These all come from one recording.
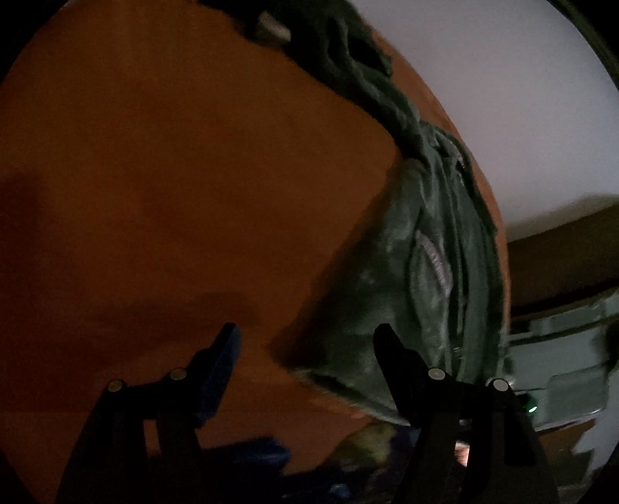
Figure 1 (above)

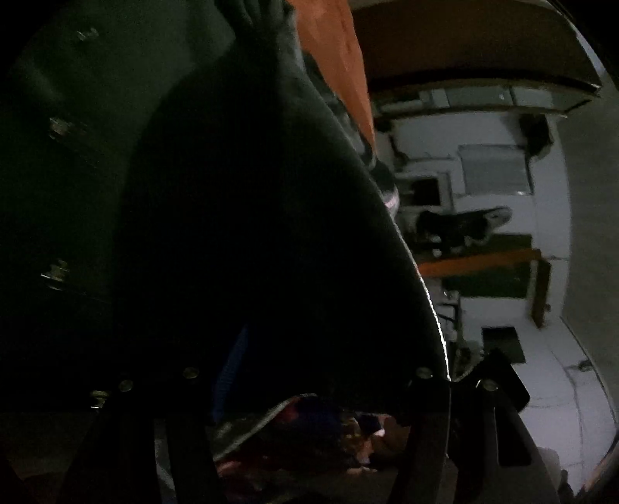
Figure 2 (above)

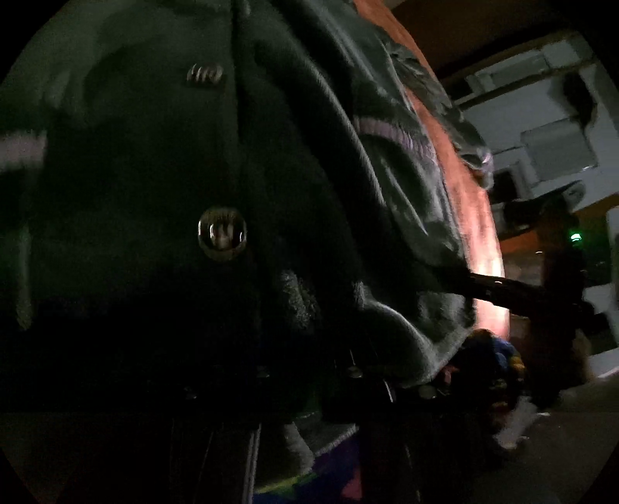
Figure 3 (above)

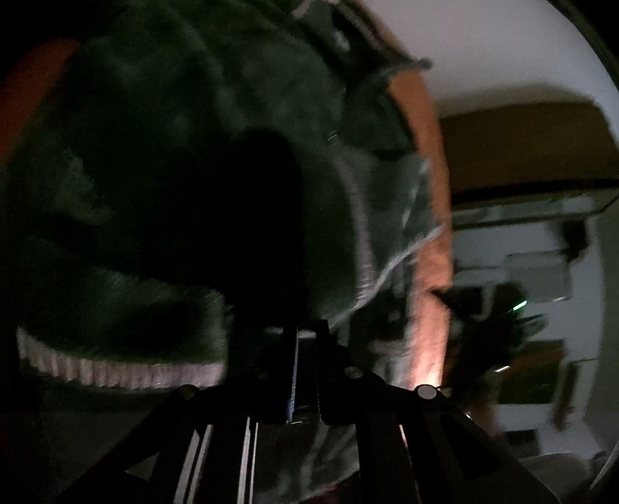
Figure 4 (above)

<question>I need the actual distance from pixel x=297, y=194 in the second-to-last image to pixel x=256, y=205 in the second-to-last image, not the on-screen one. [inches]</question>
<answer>0.9 inches</answer>
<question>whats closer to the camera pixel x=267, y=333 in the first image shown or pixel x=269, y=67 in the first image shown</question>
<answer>pixel x=267, y=333 in the first image shown</answer>
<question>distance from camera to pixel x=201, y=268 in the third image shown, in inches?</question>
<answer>3.5 inches</answer>
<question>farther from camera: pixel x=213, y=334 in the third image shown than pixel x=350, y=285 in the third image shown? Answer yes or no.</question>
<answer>no</answer>
